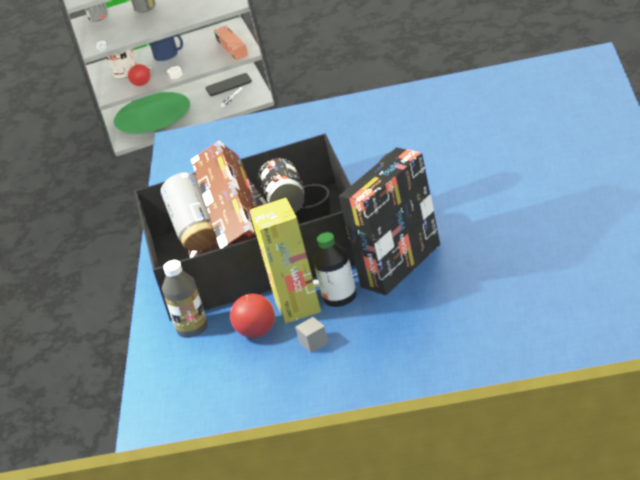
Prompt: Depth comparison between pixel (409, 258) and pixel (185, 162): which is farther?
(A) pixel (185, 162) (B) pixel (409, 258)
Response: (A)

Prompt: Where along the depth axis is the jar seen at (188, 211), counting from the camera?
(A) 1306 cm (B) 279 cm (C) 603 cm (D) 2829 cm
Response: (B)

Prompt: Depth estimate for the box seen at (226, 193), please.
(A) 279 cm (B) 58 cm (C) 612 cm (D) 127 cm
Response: (A)

